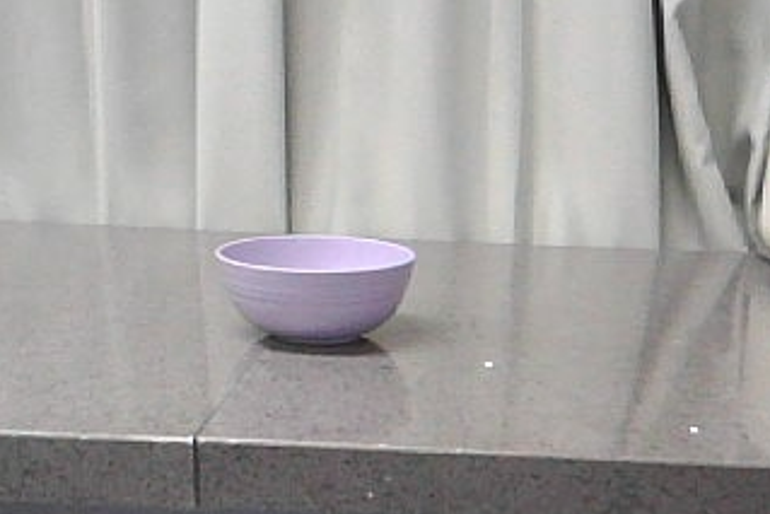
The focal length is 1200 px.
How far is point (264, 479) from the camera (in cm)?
62.4
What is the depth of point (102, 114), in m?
1.201
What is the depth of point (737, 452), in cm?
63.1
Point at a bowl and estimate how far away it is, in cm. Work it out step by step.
Position in the image: (307, 288)
Edges: (228, 289), (404, 289)
Span in the image = 404 − 228 = 176 px
Actual span ≈ 11.5 cm
Distance from the camera = focal length × actual span ÷ span in the image = 1200 × 11.5 ÷ 176 = 78.4 cm
